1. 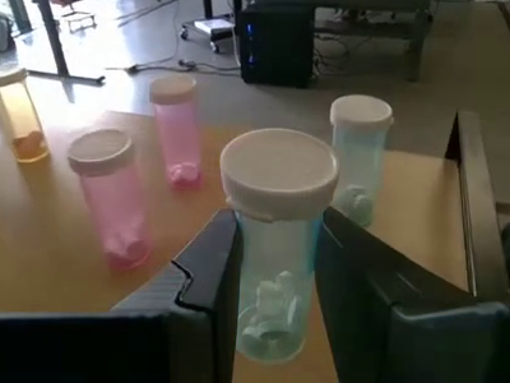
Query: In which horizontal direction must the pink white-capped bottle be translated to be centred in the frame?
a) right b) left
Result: a)
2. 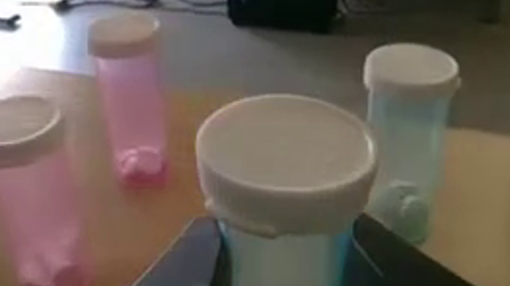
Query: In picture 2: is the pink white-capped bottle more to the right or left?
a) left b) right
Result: a)
